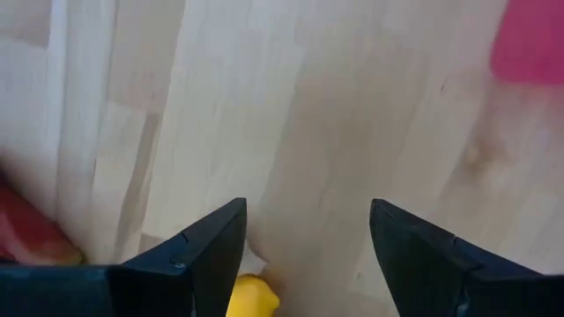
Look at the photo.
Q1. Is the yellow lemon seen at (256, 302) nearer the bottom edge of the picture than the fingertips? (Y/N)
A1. Y

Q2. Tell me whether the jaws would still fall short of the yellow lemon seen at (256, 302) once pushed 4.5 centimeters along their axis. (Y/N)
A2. Y

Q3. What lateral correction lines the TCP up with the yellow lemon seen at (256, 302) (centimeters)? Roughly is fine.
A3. 3 centimeters left

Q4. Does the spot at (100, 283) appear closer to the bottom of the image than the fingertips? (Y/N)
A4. Y

